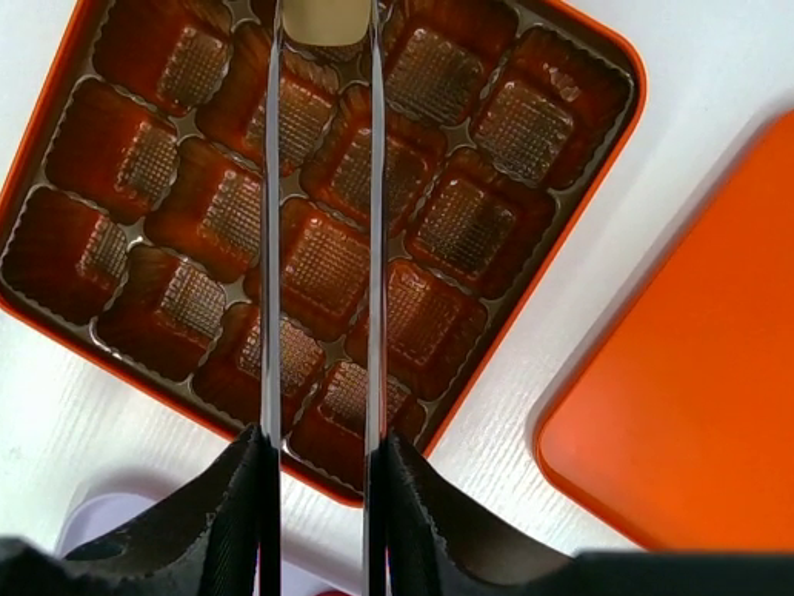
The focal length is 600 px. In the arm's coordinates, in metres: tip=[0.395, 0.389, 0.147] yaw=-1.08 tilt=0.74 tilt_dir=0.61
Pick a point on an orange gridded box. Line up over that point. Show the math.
Orange gridded box: pixel (122, 247)
Going straight down, the gripper lands at: (357, 373)
Gap right in the image: about -0.105 m
Gap up in the image: about 0.055 m
Image right, in the arm's axes = (cos(yaw), sin(yaw)) = (cos(-1.08), sin(-1.08)) = (0.471, -0.882)
Image up, in the arm's axes = (-sin(yaw), cos(yaw)) = (0.882, 0.471)
Move = gap right * image right + gap up * image up = -0.105 * (0.471, -0.882) + 0.055 * (0.882, 0.471) = (-0.001, 0.119) m
Target = tip + move = (0.395, 0.389) + (-0.001, 0.119) = (0.394, 0.508) m
Length of the move = sqrt((-0.001)^2 + 0.119^2) = 0.119 m
Lined up to begin with (within 0.02 m)? 0.119 >= 0.02, so no
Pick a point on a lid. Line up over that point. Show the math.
Lid: pixel (682, 435)
Going straight down, the gripper lands at: (357, 373)
Gap right in the image: about 0.142 m
Gap up in the image: about -0.026 m
Image right, in the arm's axes = (cos(yaw), sin(yaw)) = (cos(-1.08), sin(-1.08)) = (0.471, -0.882)
Image up, in the arm's axes = (-sin(yaw), cos(yaw)) = (0.882, 0.471)
Move = gap right * image right + gap up * image up = 0.142 * (0.471, -0.882) + (-0.026) * (0.882, 0.471) = (0.044, -0.137) m
Target = tip + move = (0.395, 0.389) + (0.044, -0.137) = (0.439, 0.252) m
Length of the move = sqrt(0.044^2 + (-0.137)^2) = 0.144 m
Lined up to begin with (within 0.02 m)? 0.144 >= 0.02, so no
